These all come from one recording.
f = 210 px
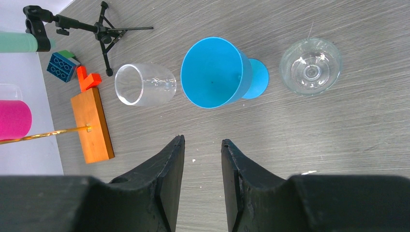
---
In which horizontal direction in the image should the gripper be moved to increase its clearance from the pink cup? right
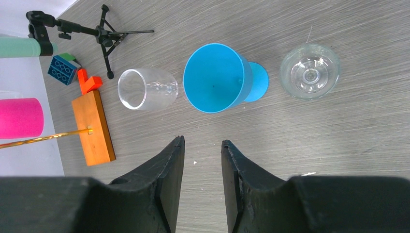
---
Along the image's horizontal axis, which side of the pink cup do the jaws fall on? right
